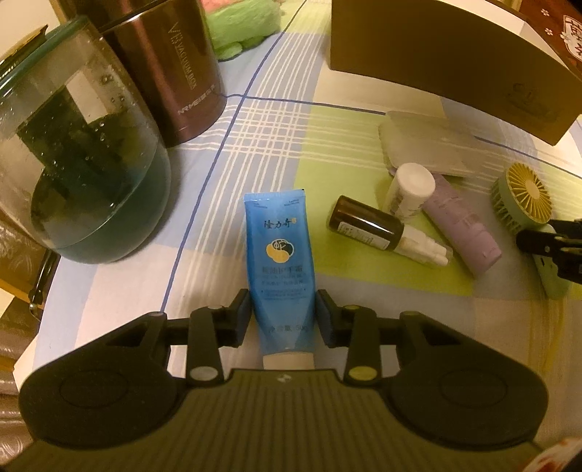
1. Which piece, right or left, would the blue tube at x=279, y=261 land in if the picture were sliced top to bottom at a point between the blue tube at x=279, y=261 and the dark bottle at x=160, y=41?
right
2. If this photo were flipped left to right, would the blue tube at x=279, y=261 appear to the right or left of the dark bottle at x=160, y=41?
left
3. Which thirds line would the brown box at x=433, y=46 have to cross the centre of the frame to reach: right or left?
left
